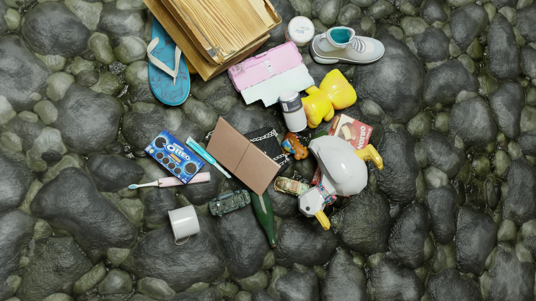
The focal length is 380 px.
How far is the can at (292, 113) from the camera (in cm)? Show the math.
Edge pixels: (287, 90), (299, 131)
Actual span parallel to the image plane ≈ 12.7 cm
Span in the image = √((299 - 287)² + (131 - 90)²) = 43 px
Distance from the camera = focal length · actual span / span in the image = 380 · 12.7 / 43 = 112.2 cm
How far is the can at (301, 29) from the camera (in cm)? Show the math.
Edge pixels: (299, 15), (299, 46)
Actual span parallel to the image plane ≈ 9.7 cm
Span in the image = 46 - 15 = 31 px
Distance from the camera = focal length · actual span / span in the image = 380 · 9.7 / 31 = 118.9 cm
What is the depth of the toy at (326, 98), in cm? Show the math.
Edge pixels: (307, 125), (355, 91)
Actual span parallel to the image plane ≈ 18.2 cm
Span in the image = √((355 - 307)² + (125 - 91)²) = 59 px
Distance from the camera = focal length · actual span / span in the image = 380 · 18.2 / 59 = 117.2 cm
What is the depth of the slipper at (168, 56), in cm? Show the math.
Edge pixels: (156, 18), (164, 103)
Actual span parallel to the image plane ≈ 23.8 cm
Span in the image = √((164 - 156)² + (103 - 18)²) = 85 px
Distance from the camera = focal length · actual span / span in the image = 380 · 23.8 / 85 = 106.4 cm
